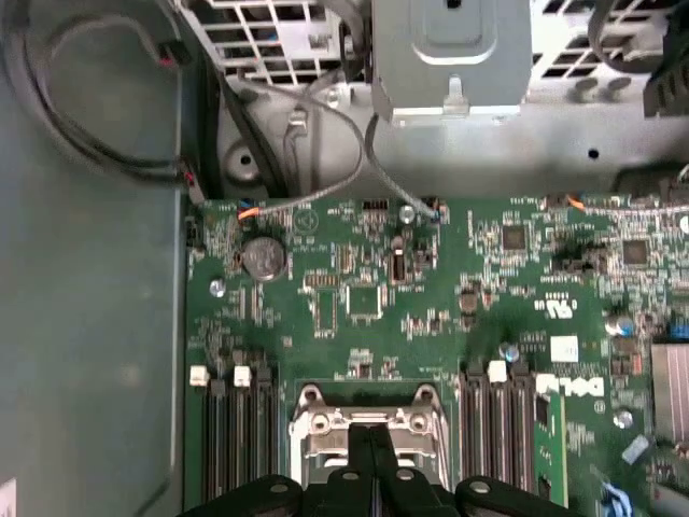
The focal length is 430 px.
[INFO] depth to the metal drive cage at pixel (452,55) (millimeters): 130
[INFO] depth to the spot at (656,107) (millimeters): 160
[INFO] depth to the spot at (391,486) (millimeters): 102
